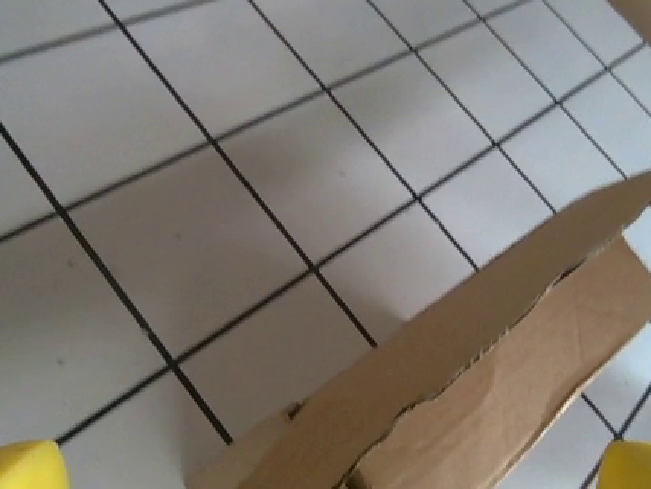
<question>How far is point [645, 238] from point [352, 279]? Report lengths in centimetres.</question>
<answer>27.1</answer>
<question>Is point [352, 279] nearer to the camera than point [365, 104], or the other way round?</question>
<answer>point [352, 279]</answer>
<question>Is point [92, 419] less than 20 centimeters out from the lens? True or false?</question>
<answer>False.</answer>
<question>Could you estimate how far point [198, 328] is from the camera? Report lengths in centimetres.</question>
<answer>31.3</answer>
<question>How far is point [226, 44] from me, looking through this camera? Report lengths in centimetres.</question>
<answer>40.9</answer>
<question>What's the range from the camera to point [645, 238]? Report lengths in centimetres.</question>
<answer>48.4</answer>
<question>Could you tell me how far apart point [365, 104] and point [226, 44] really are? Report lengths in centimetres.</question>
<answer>10.4</answer>
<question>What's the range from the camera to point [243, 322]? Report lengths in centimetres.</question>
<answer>32.4</answer>
